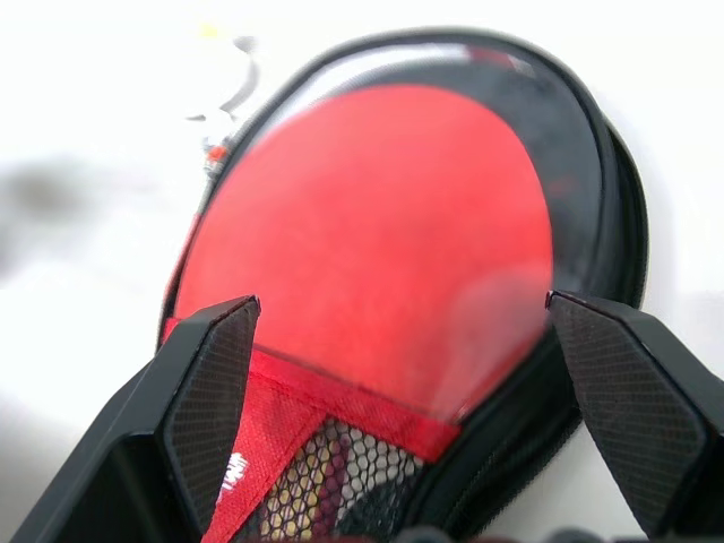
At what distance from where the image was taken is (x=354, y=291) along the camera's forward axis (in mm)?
163

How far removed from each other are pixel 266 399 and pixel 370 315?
0.046 m

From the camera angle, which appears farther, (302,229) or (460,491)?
(302,229)

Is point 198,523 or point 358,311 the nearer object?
point 198,523

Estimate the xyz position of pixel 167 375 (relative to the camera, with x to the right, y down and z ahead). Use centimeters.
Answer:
(-2.7, 1.5, 6.5)

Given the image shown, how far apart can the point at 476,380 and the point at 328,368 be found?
5.0 centimetres

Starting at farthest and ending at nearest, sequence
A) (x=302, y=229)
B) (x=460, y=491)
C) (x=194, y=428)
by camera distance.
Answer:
(x=302, y=229)
(x=460, y=491)
(x=194, y=428)

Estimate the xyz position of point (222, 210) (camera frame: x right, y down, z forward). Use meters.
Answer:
(-0.062, -0.028, 0.208)

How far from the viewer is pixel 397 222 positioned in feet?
0.558

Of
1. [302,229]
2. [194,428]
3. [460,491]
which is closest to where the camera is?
[194,428]

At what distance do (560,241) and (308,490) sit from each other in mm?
112

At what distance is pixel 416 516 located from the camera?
13.0 cm

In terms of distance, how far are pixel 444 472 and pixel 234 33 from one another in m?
0.280

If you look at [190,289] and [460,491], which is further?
[190,289]

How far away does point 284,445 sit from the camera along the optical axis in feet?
0.468

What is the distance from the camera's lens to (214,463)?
2.88 inches

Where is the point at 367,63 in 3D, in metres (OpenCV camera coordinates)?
(0.005, -0.100, 0.215)

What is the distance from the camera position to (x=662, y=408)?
0.065 m

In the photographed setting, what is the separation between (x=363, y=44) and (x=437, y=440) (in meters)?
0.187

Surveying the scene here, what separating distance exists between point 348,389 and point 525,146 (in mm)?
108

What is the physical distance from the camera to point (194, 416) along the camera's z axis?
0.216ft

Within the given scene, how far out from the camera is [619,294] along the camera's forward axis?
0.133 metres

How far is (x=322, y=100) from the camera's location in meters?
0.215
